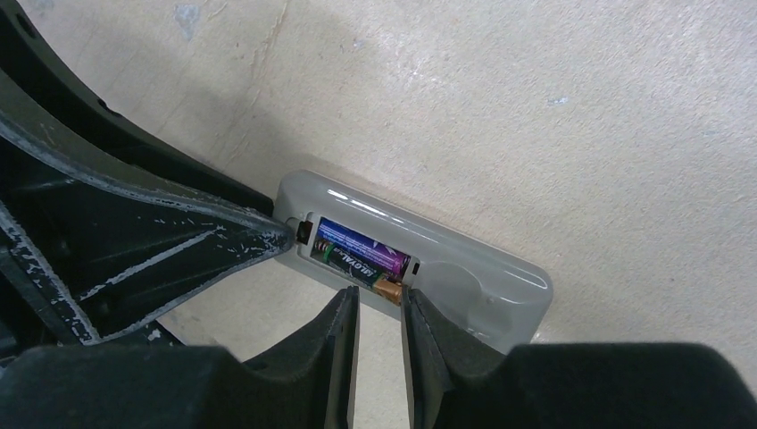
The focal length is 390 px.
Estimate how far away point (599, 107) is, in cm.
15.1
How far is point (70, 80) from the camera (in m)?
0.134
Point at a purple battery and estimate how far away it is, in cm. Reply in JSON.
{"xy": [363, 246], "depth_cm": 17.3}
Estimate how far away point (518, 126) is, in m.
0.162
